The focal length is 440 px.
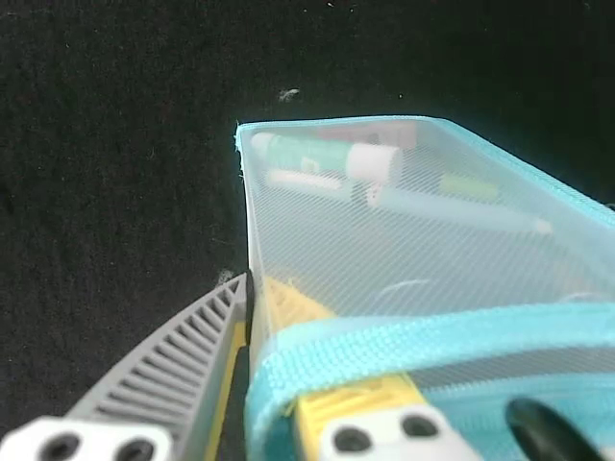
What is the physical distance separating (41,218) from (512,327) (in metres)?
0.28

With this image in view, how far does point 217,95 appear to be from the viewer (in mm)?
276

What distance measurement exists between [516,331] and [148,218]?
0.23m

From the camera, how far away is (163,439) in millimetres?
72

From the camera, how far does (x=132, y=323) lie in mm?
284

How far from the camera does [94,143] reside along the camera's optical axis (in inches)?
10.85

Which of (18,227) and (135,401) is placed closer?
(135,401)

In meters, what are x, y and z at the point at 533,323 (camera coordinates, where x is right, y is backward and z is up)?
(0.055, -0.101, -0.023)

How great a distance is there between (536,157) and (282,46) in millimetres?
179

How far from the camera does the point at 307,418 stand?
0.08 metres

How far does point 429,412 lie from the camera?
0.08 meters

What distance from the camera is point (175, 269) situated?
28.3cm

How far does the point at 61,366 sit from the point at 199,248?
0.12 metres

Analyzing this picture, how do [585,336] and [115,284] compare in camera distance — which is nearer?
[585,336]

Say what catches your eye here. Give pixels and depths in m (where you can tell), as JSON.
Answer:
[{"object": "green marker", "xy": [316, 155], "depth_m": 0.241}, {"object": "pale pen", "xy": [452, 206]}, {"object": "pouch", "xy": [404, 250]}]

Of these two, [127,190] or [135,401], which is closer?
[135,401]

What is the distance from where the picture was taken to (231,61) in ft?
0.90

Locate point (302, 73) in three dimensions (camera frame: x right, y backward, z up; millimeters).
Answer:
(4, -277, 95)
